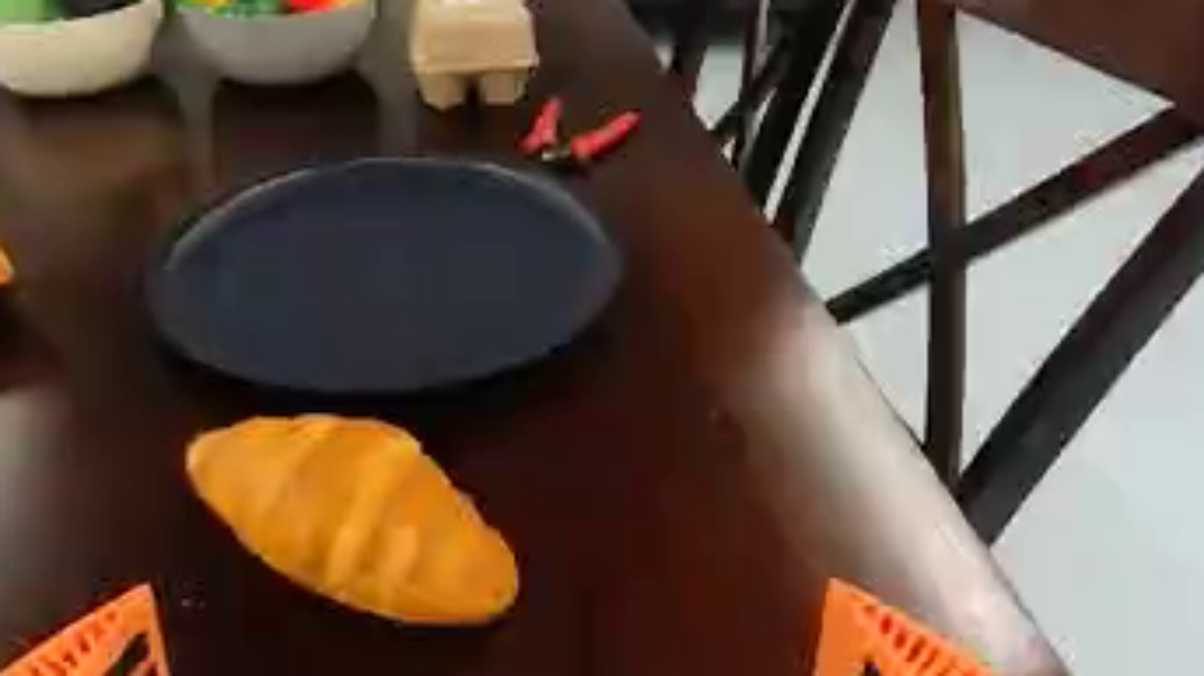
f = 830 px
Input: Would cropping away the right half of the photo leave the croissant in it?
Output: Yes
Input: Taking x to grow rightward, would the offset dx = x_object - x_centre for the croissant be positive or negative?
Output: Negative
